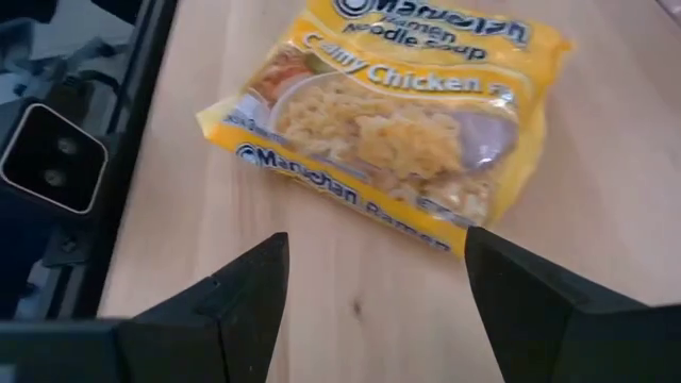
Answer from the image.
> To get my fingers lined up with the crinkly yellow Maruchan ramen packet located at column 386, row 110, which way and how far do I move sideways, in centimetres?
right: 0.8 centimetres
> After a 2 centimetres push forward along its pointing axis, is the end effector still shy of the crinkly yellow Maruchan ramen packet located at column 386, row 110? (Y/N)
Y
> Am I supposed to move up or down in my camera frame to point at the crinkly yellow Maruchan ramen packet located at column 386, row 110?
up
